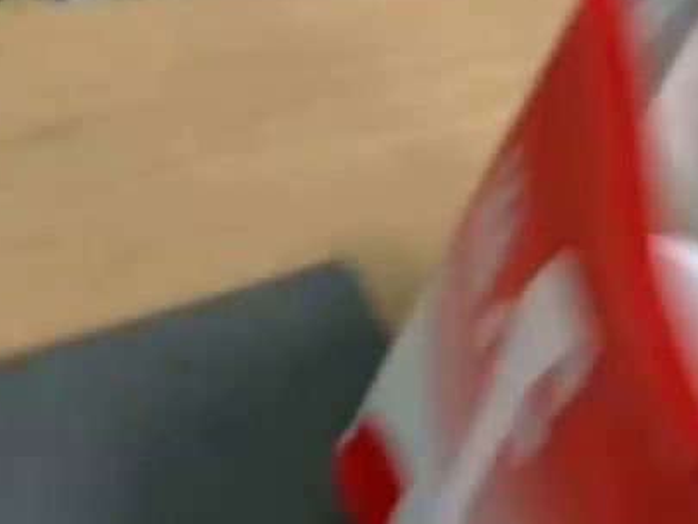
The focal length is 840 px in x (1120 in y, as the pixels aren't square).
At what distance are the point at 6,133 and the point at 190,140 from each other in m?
0.124

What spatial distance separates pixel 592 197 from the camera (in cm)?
23.1

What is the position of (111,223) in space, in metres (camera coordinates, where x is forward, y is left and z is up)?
(0.528, 0.152, 0.019)

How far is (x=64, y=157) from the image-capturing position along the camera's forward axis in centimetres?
54.5

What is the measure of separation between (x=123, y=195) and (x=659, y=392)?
410mm

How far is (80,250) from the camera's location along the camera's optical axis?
1.671ft

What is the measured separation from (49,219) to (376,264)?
0.215 metres

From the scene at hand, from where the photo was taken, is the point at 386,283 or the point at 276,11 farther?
the point at 276,11

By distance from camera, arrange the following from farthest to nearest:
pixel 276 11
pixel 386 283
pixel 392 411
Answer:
pixel 276 11 > pixel 386 283 > pixel 392 411

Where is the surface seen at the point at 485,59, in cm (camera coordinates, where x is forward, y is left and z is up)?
(75.6, -12.3, 13.8)

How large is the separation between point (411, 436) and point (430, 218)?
25.0 cm

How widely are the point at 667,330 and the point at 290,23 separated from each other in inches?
21.19

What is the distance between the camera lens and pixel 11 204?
0.511m

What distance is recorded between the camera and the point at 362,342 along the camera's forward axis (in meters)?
0.536

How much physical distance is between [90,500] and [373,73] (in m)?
0.369

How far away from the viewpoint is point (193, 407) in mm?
474

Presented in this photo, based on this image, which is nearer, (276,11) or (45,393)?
(45,393)

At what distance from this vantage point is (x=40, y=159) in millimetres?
539

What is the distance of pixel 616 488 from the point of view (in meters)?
0.227

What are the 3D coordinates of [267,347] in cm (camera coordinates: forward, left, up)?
(51.1, 4.9, -3.8)

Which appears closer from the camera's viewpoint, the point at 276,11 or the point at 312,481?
the point at 312,481

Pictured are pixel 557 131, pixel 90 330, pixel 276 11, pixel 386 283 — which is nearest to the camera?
pixel 557 131

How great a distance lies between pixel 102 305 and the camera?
49.3 cm
